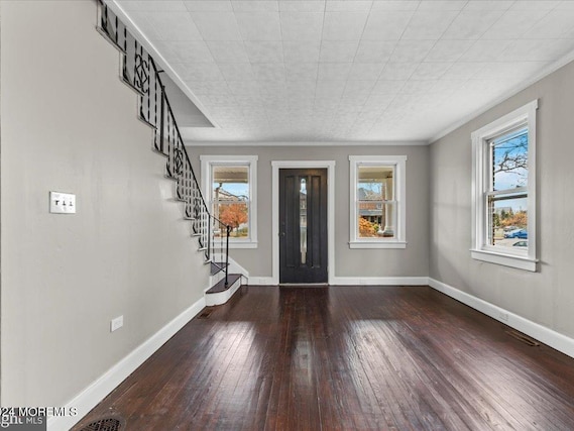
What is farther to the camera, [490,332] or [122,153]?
[490,332]

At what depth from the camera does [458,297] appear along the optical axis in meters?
4.55

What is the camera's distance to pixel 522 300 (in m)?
3.25

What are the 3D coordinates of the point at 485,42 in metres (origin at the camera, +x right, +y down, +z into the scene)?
(1.65, -1.43, 2.43)

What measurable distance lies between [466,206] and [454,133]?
3.94 feet

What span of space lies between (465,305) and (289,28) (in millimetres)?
4253

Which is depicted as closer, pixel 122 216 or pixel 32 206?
pixel 32 206

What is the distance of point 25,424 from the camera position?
5.17ft

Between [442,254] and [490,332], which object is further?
[442,254]

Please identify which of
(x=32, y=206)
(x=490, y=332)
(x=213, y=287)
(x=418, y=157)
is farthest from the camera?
(x=418, y=157)

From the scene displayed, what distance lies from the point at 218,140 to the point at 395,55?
3.72 meters

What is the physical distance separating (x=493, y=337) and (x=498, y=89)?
9.00 feet

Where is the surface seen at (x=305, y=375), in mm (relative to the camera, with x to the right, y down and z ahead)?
(150, 1288, 2416)

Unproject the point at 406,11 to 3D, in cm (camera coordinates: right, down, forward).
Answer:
(84, -143, 208)

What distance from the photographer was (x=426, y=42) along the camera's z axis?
245cm

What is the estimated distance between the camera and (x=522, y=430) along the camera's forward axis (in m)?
1.74

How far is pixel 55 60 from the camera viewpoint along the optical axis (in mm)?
1793

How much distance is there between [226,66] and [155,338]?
2.69 m

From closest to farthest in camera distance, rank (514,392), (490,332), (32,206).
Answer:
(32,206)
(514,392)
(490,332)

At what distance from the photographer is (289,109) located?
156 inches

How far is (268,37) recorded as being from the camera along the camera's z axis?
2430 millimetres

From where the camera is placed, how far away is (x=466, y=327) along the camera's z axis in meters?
3.41

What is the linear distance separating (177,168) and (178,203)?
0.57 meters
